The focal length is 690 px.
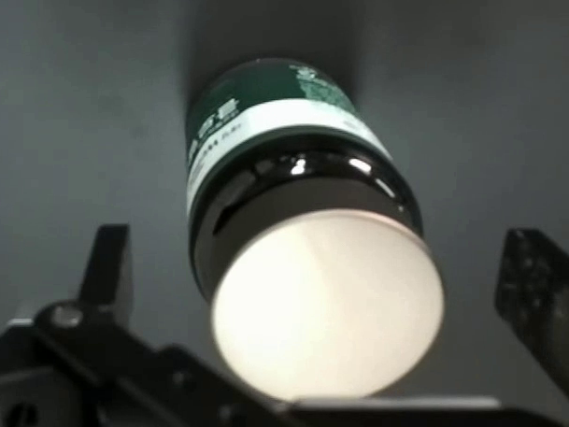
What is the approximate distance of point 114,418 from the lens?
9.3cm

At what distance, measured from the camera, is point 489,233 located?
11.90 inches

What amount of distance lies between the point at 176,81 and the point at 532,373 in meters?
0.218

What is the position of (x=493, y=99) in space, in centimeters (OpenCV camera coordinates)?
(7.9, -4.4, 27.3)

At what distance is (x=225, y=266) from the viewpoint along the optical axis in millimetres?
164

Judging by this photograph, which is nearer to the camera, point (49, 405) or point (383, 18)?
point (49, 405)

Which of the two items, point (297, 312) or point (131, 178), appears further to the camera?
point (131, 178)

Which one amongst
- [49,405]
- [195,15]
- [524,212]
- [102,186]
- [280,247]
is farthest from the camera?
[524,212]

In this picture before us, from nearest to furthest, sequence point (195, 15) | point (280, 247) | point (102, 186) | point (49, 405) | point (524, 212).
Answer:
1. point (49, 405)
2. point (280, 247)
3. point (195, 15)
4. point (102, 186)
5. point (524, 212)

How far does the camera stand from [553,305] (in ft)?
0.476

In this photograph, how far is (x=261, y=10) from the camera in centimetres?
24.3

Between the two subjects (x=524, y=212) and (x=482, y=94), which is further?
(x=524, y=212)

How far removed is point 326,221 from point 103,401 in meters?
0.077

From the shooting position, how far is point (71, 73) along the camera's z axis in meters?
0.244

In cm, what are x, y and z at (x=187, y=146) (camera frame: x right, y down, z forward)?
(-3.5, -2.4, 24.3)

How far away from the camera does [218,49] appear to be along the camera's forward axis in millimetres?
247

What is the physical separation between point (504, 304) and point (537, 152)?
138mm

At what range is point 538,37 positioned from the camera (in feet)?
0.865

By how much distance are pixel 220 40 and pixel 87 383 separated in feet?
0.567

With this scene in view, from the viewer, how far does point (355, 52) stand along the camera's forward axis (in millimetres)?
256

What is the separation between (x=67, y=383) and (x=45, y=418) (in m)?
0.014

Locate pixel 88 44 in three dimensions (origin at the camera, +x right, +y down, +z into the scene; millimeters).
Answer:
(-71, -61, 239)

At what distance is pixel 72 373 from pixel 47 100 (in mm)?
171
